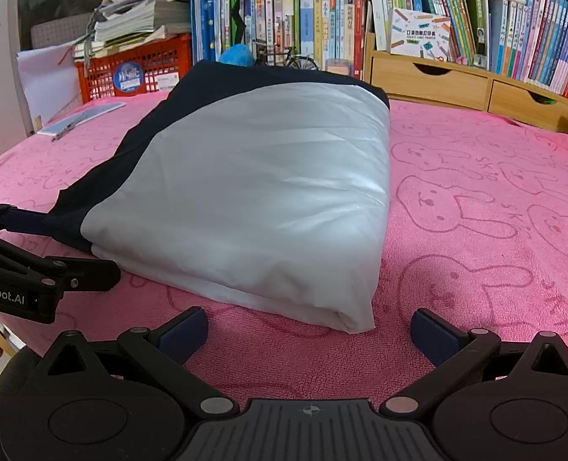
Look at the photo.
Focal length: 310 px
From the camera's viewpoint, the farther of the point at (195, 310) and the point at (392, 312) is the point at (392, 312).
The depth of the point at (420, 167) is 28.3 centimeters.
The point at (275, 394) has a depth from the camera of 11.9 centimeters.
The point at (333, 51) and the point at (420, 167) are 40.2 centimeters apart.
